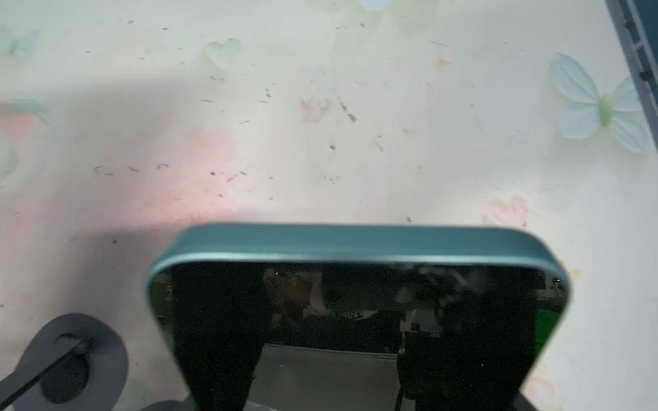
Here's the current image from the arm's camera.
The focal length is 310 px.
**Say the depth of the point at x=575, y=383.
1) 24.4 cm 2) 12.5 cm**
1

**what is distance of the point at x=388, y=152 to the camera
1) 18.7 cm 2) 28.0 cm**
2

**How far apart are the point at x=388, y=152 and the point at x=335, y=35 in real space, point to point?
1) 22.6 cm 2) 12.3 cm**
2

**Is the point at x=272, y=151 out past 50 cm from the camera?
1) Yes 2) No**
2

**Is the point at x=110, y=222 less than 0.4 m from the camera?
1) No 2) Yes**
2

